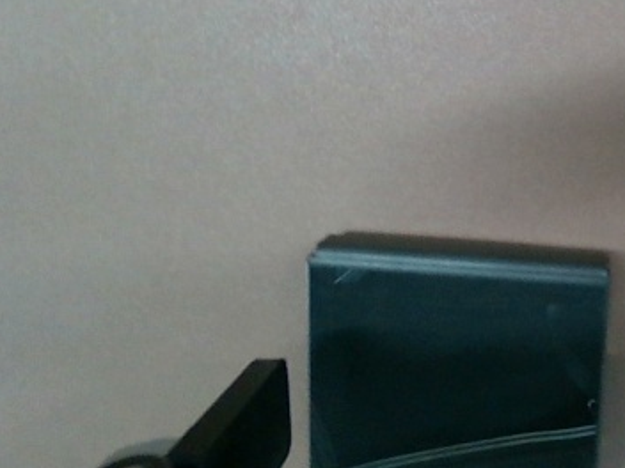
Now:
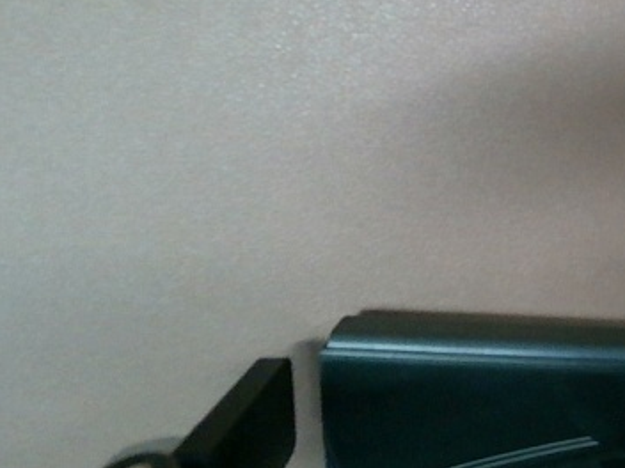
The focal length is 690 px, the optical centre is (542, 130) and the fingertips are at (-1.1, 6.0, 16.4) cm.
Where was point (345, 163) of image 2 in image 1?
[335, 104]
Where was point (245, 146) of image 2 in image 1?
[251, 87]
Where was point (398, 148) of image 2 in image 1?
[382, 93]
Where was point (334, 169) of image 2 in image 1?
[326, 109]
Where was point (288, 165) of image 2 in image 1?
[287, 104]
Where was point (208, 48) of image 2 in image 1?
[223, 2]
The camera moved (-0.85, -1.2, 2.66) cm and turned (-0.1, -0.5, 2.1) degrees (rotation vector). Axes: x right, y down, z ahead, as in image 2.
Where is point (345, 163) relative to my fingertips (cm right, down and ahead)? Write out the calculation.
Same point in image 1: (335, 104)
Lens distortion: small
Without the rotation = (335, 104) rotated by (0.1, 0.5, -2.1) degrees = (341, 110)
Parallax in y = 110 − 163 = -53 px
Pixels from centre = 110 − 130 = -20 px
Depth = (focal length × move down − pixels from centre × move ahead) ÷ parallax = (690 × (-1.2) − (-20) × 2.66) ÷ (-53) = (-828 − (-53.2)) ÷ (-53) = -774.8 ÷ (-53) = 14.6 cm
Right of the camera = (x − centre x) × depth ÷ focal length = (345 − 542) × 14.6 ÷ 690 = -4.2 cm
Down from the camera = (y − centre y) × depth ÷ focal length = (163 − 130) × 14.6 ÷ 690 = 0.7 cm
From the fingertips = (right, down, depth) − fingertips = (-4.2, 0.7, 14.6) − (-1.1, 6.0, 16.4) = (-3.1, -5.3, -1.8) cm
If I closed now, would that point be between the fingertips? no
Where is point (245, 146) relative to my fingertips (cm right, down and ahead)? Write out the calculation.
Same point in image 1: (251, 87)
Lens distortion: small
Without the rotation = (251, 87) rotated by (0.1, 0.5, -2.1) degrees = (257, 96)
Parallax in y = 96 − 146 = -50 px
Pixels from centre = 96 − 130 = -34 px
Depth = (focal length × move down − pixels from centre × move ahead) ÷ parallax = (690 × (-1.2) − (-34) × 2.66) ÷ (-50) = (-828 − (-90.44)) ÷ (-50) = -737.56 ÷ (-50) = 14.8 cm
Right of the camera = (x − centre x) × depth ÷ focal length = (245 − 542) × 14.8 ÷ 690 = -6.4 cm
Down from the camera = (y − centre y) × depth ÷ focal length = (146 − 130) × 14.8 ÷ 690 = 0.3 cm
From the fingertips = (right, down, depth) − fingertips = (-6.4, 0.3, 14.8) − (-1.1, 6.0, 16.4) = (-5.3, -5.7, -1.6) cm
If I closed now, would that point be between the fingertips? no
